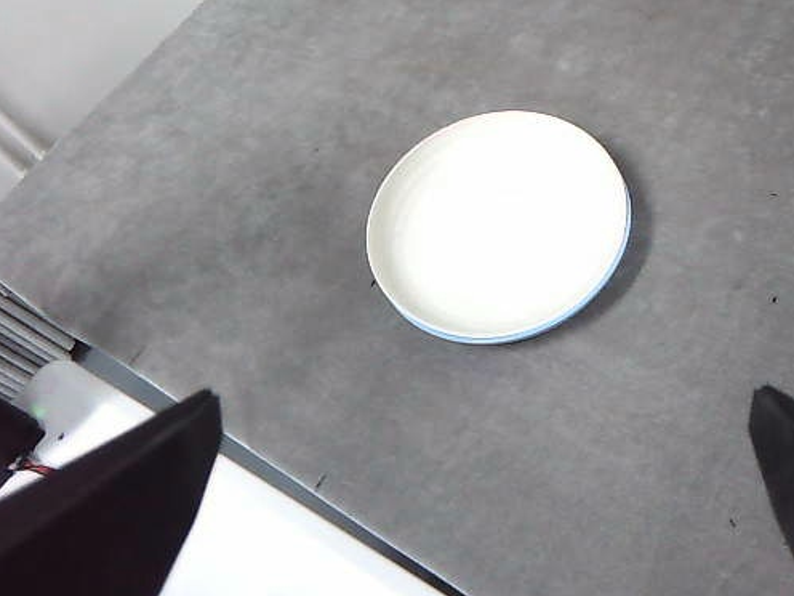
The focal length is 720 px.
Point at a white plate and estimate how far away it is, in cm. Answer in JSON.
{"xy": [498, 225], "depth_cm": 55.8}
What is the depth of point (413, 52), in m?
0.724
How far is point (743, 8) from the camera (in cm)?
62.6
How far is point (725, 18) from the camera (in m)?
0.626
